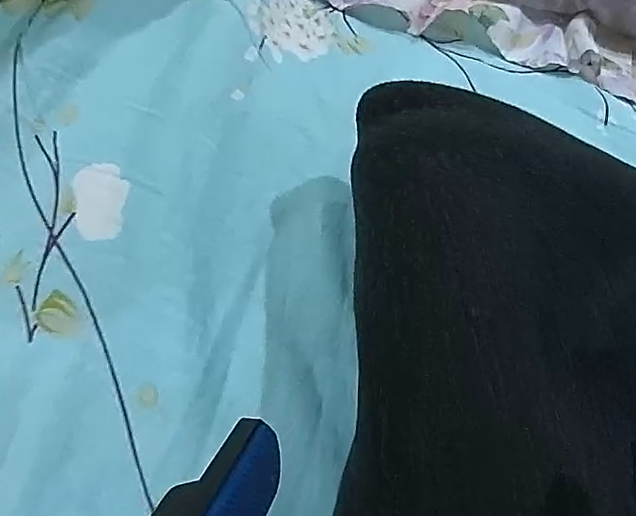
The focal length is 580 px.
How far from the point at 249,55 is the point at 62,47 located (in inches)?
3.46

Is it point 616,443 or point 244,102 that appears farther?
point 244,102

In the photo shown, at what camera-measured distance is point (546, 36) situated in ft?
1.00

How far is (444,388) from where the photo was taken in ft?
0.42

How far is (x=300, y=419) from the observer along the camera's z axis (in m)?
0.18

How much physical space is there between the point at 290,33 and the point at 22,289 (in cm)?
17.6

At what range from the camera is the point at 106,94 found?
23.2 centimetres

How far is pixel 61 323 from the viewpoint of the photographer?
7.13 inches

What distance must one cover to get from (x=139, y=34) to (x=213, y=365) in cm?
16.3

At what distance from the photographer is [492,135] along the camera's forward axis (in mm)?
160

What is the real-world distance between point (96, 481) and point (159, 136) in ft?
0.43

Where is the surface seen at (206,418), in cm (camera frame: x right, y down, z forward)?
(-3.6, 4.9, 17.3)

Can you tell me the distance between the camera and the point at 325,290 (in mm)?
206

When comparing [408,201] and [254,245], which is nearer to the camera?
[408,201]

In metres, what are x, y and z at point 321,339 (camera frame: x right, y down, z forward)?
(0.001, 0.027, 0.195)

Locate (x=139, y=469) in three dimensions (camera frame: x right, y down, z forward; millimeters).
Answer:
(-56, 61, 161)

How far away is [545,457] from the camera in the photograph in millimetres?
123

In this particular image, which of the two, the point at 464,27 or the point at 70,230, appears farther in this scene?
the point at 464,27

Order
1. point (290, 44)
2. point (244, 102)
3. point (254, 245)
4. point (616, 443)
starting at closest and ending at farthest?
1. point (616, 443)
2. point (254, 245)
3. point (244, 102)
4. point (290, 44)

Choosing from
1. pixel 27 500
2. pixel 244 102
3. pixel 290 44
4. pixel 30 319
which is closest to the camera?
pixel 27 500

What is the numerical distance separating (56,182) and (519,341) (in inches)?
6.88

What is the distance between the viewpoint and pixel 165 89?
23.7cm

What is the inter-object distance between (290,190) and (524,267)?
0.11m
